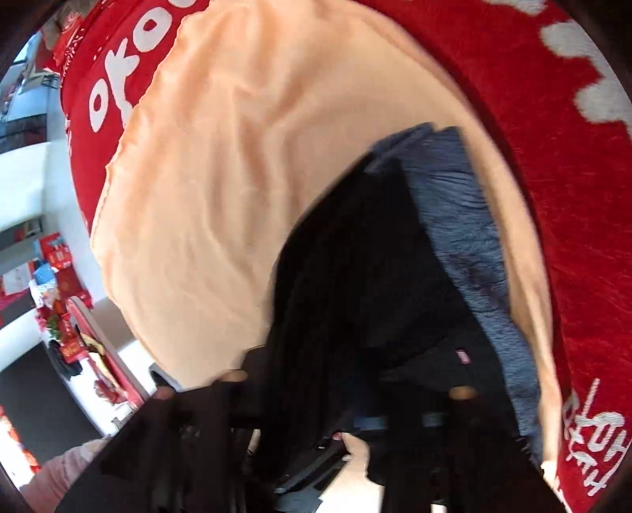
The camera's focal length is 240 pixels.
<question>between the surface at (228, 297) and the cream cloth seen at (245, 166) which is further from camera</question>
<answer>surface at (228, 297)</answer>
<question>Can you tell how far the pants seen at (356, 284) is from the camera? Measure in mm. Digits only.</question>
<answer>153</answer>
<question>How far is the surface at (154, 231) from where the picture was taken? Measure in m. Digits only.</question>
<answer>0.224</answer>
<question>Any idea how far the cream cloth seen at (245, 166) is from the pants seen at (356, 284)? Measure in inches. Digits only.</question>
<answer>4.7</answer>
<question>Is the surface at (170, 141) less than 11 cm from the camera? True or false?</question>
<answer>false</answer>
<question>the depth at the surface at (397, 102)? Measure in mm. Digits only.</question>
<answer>122</answer>
